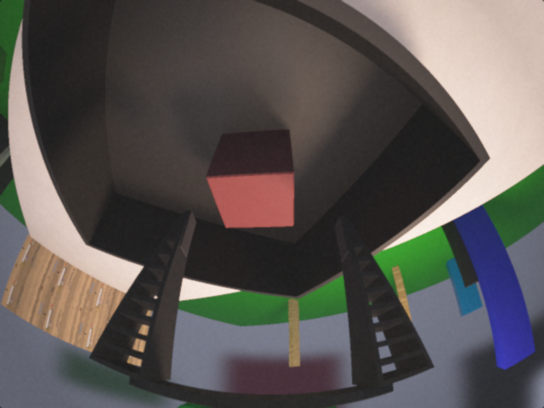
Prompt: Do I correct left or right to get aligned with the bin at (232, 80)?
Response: left

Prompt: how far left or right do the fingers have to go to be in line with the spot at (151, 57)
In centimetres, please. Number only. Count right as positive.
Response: -8

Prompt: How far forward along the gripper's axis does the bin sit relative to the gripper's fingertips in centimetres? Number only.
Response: 6

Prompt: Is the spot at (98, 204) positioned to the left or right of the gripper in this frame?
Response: left

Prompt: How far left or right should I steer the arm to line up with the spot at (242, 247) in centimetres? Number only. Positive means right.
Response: -3

